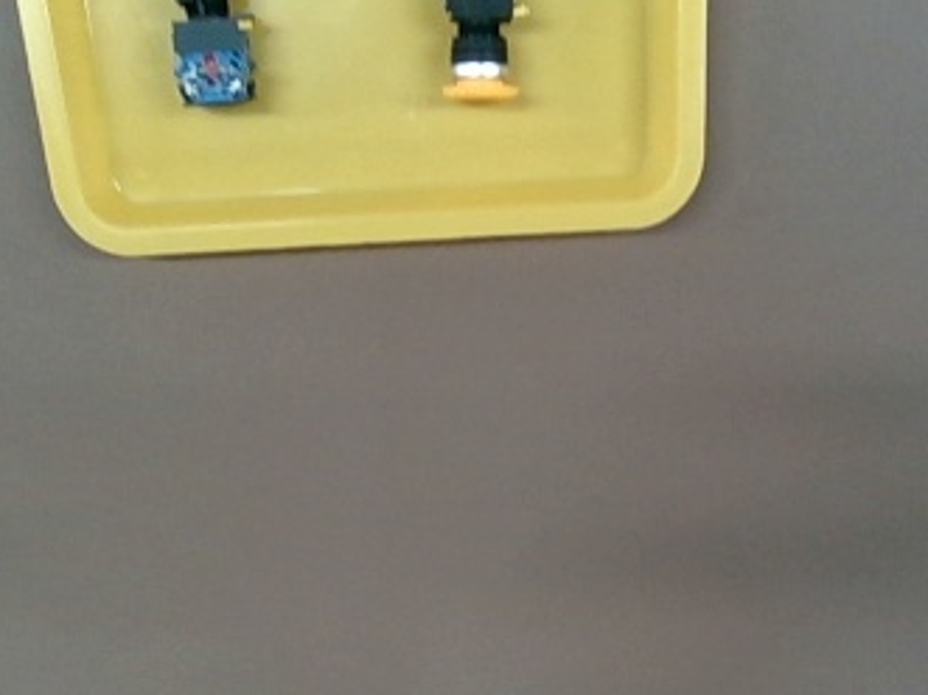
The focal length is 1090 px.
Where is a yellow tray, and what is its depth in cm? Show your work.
Position in the image: (363, 203)
Endpoints: (23, 33), (707, 33)
Size in pixels = 707 − 23 = 684 px
Real size ≈ 33.6 cm
Depth = focal length × real size ÷ size in pixels = 1090 × 33.6 ÷ 684 = 53.5 cm
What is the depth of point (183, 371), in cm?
61.5
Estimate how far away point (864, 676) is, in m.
0.702
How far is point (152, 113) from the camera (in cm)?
56.5
